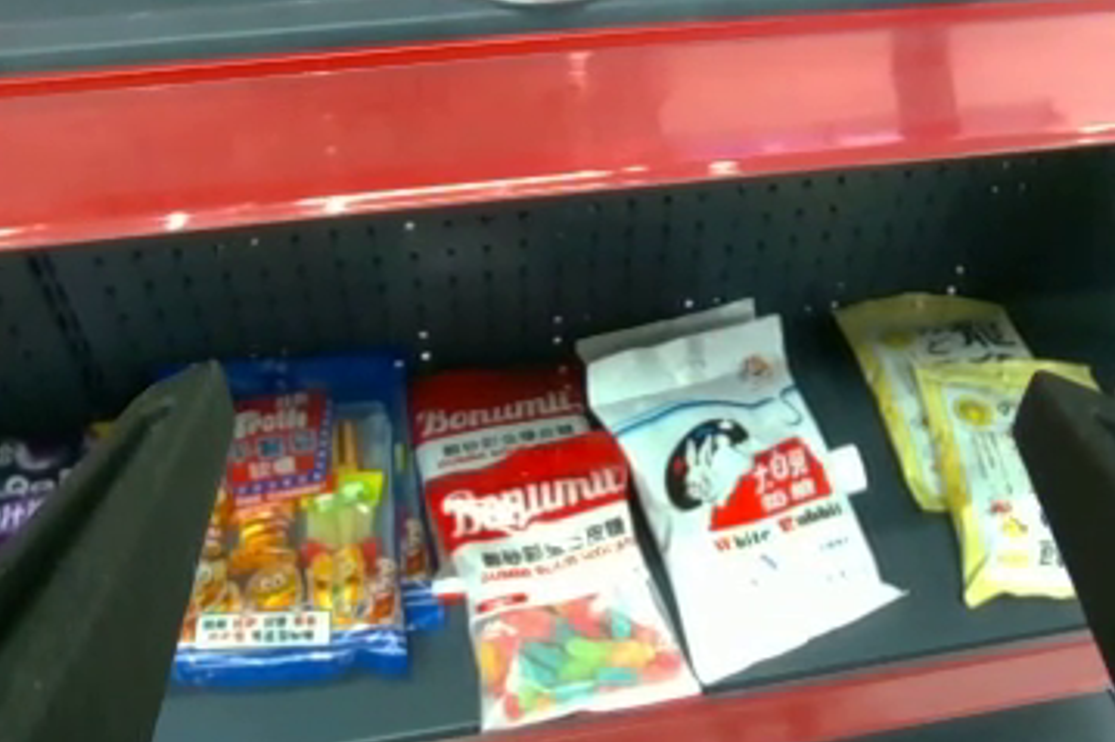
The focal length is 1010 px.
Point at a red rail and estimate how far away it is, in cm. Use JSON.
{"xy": [495, 138], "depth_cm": 25.7}
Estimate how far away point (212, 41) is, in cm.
24.2
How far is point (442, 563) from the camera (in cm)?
61.4
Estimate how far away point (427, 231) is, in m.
0.665
